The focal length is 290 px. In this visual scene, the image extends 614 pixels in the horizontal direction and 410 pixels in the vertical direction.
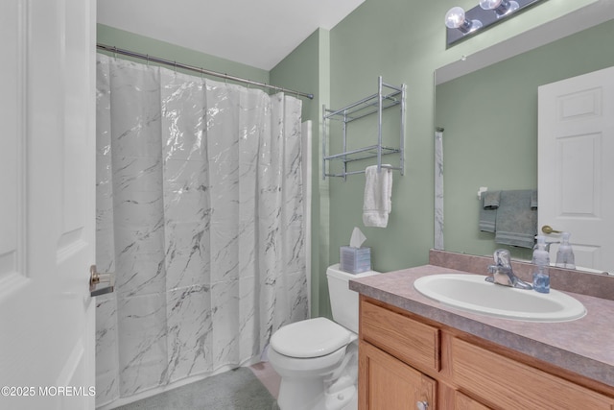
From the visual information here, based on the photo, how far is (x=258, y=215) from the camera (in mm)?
2080

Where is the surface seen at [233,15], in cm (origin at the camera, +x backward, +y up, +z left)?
(-196, 130, 50)

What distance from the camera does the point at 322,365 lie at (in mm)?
1372

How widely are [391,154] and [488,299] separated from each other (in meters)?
0.90

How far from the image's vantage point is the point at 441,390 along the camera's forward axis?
2.79 ft

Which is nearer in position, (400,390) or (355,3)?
(400,390)

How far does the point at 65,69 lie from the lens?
50 cm

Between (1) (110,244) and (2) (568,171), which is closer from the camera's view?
(2) (568,171)

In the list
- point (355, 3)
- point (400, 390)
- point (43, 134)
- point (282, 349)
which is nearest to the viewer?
point (43, 134)

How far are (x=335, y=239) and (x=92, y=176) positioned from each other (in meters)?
1.62

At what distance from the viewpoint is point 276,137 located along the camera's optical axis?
2119 millimetres

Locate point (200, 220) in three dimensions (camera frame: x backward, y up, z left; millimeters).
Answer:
(-1883, -101, 699)

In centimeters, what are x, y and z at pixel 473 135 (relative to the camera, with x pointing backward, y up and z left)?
(-129, 31, -75)

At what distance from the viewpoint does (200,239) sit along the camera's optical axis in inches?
74.3

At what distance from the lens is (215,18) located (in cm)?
198

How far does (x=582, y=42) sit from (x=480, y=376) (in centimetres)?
117

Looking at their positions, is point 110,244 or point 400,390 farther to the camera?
point 110,244

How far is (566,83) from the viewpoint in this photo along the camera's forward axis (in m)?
1.03

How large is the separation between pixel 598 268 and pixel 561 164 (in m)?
0.37

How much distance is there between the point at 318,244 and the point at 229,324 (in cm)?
85

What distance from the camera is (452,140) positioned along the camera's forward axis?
137 cm

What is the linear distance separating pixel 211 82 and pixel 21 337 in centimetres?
187

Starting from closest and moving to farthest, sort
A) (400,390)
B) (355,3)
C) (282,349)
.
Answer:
(400,390) → (282,349) → (355,3)
